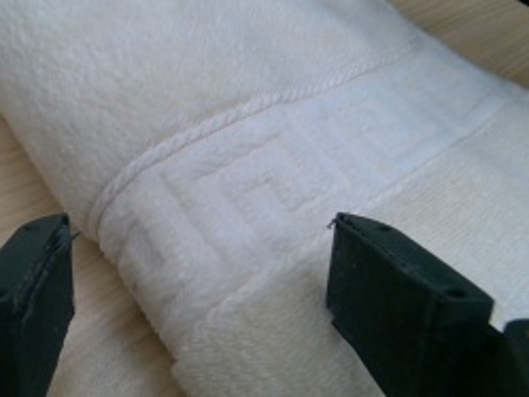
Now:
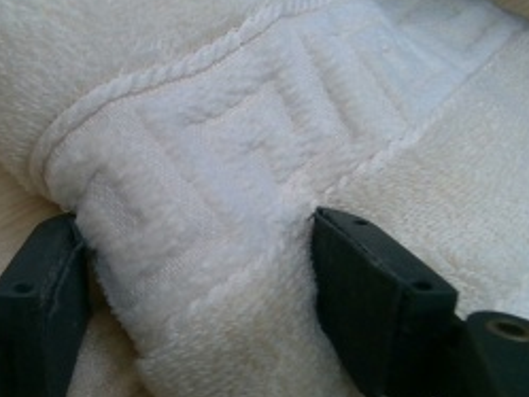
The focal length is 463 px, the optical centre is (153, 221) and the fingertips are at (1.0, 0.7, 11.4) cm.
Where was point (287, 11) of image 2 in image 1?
[284, 98]
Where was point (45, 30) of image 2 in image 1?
[99, 120]
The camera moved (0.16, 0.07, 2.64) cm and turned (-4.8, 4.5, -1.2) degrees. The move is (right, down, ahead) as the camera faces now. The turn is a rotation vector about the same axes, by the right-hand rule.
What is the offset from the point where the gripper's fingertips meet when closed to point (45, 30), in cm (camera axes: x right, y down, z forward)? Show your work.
Match in image 1: (99, 120)
Lens distortion: small
Corrected for the turn = (99, 120) rotated by (4.8, -4.5, 1.2) degrees = (63, 75)
Disparity in y = 75 - 30 = 45 px
Pixels from centre = 75 - 221 = -146 px
Depth = (focal length * move down - pixels from centre * move ahead) / disparity = (463 * 0.07 - (-146) * 2.64) / 45 = (32.41 - (-385.44)) / 45 = 417.85 / 45 = 9.3 cm
Right of the camera = (x - centre x) * depth / focal length = (45 - 153) * 9.3 / 463 = -2.2 cm
Down from the camera = (y - centre y) * depth / focal length = (30 - 221) * 9.3 / 463 = -3.8 cm
From the fingertips = (right, down, depth) - fingertips = (-2.2, -3.8, 9.3) - (1.0, 0.7, 11.4) = (-3.2, -4.5, -2.1) cm
Between the fingers? no
